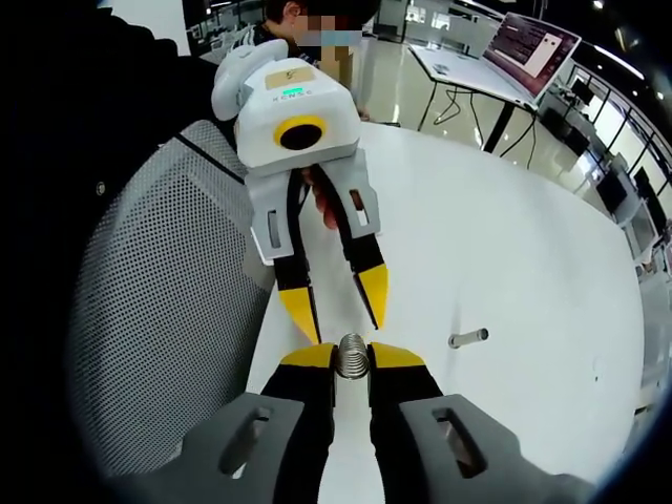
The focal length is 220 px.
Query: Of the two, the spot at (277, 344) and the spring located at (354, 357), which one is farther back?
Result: spot at (277, 344)
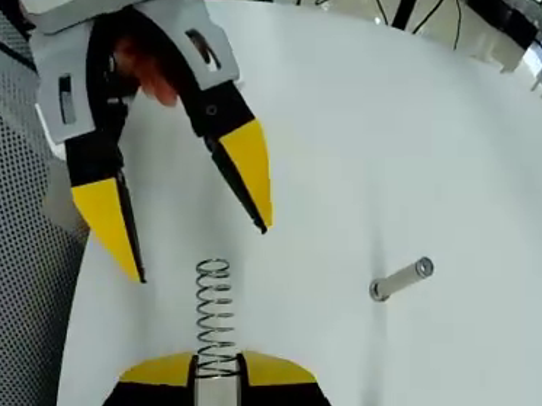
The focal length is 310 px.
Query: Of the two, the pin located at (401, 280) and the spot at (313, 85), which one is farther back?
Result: spot at (313, 85)
